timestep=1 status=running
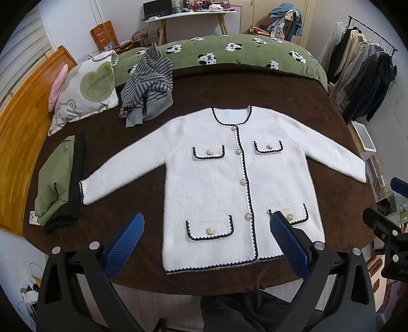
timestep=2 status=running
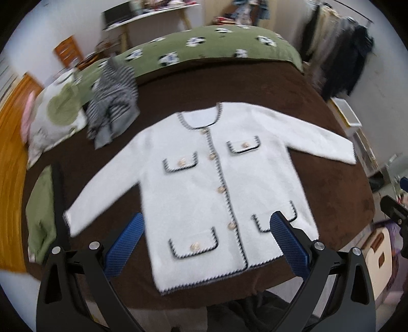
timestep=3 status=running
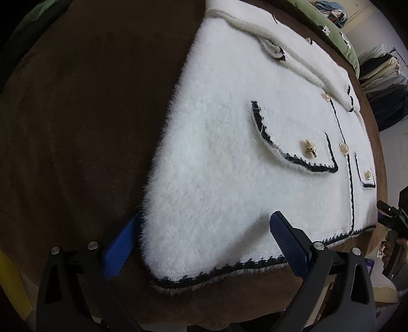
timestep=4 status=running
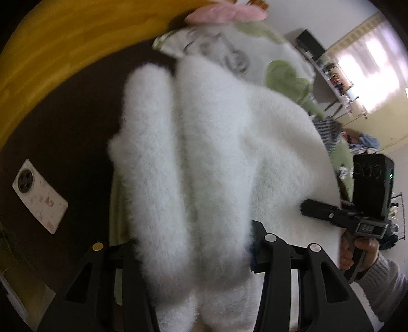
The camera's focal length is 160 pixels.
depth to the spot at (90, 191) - 23.7 centimetres.
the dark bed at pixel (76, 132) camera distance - 24.8 centimetres.
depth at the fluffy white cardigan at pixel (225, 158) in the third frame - 10.6 centimetres.
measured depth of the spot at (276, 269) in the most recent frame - 5.1 centimetres.
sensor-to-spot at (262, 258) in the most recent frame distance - 6.2 centimetres.
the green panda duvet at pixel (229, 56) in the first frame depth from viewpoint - 68.7 centimetres.
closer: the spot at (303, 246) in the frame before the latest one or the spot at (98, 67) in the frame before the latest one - The spot at (303, 246) in the frame before the latest one.
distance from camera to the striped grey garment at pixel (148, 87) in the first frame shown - 57.3 centimetres.
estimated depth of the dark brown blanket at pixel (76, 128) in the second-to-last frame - 9.5 centimetres.
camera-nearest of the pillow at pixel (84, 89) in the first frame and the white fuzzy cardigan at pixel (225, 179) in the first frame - The white fuzzy cardigan.
